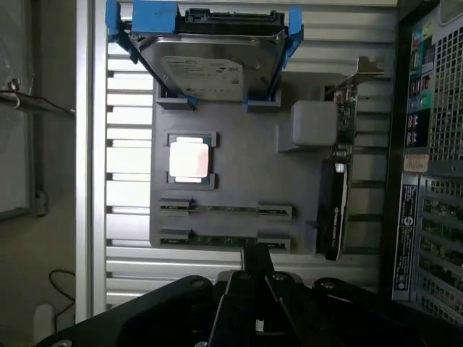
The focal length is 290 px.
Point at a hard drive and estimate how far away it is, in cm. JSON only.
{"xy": [203, 54], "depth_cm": 19.4}
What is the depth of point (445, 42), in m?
0.250
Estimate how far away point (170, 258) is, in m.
0.339
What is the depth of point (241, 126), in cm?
32.1
